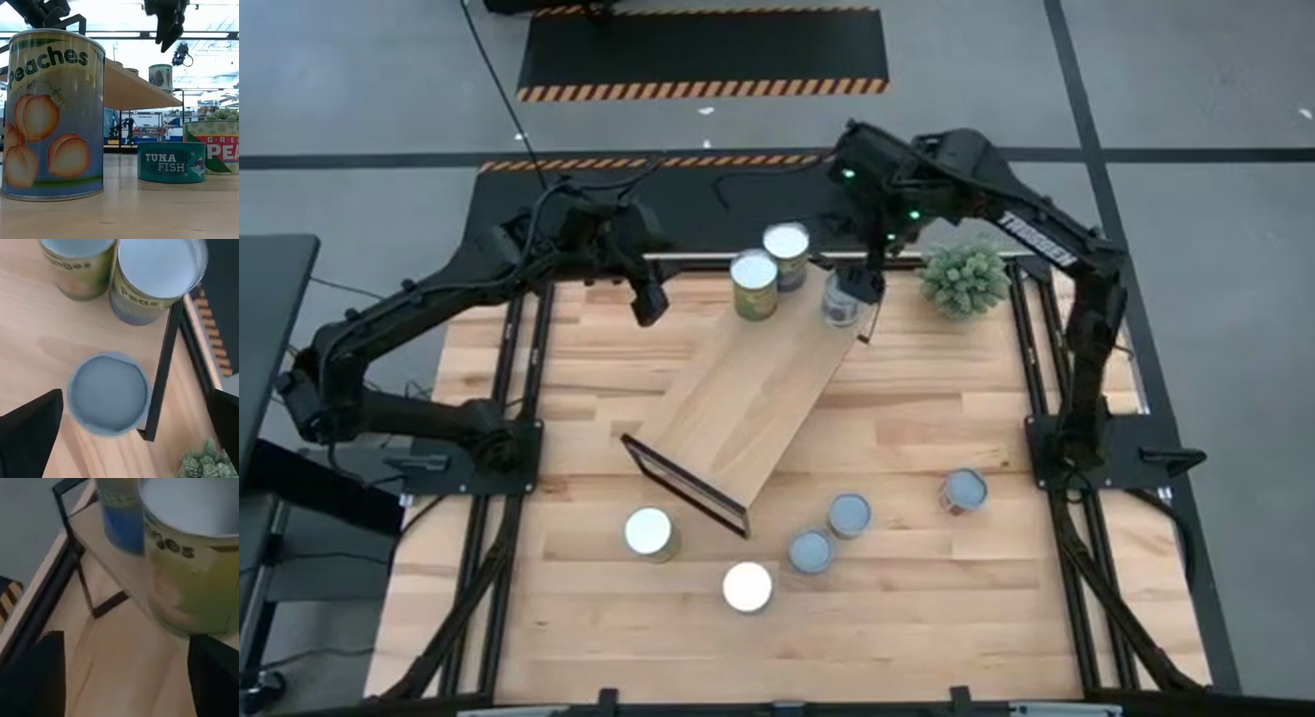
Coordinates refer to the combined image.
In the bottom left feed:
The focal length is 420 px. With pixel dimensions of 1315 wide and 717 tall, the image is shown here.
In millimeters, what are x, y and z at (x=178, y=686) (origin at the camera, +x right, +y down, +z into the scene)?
(52, 80, 383)

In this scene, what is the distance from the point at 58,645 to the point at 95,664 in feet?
1.014

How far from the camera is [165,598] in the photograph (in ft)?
0.741

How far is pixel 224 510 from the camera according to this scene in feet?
0.564

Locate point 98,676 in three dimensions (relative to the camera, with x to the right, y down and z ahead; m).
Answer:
(-0.021, 0.074, 0.394)

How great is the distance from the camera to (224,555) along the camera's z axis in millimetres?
175

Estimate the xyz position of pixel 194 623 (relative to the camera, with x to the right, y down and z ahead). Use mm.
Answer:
(41, 14, 233)

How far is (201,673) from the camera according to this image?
0.097 metres

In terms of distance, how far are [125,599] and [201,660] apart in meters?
0.337

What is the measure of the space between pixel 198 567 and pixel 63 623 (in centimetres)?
26.0

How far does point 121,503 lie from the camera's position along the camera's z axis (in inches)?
9.44

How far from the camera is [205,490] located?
18.0cm

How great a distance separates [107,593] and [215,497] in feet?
0.891

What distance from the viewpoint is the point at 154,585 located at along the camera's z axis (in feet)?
0.752

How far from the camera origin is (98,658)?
15.88 inches

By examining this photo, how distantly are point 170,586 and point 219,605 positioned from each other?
0.026m

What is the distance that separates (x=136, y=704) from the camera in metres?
0.378
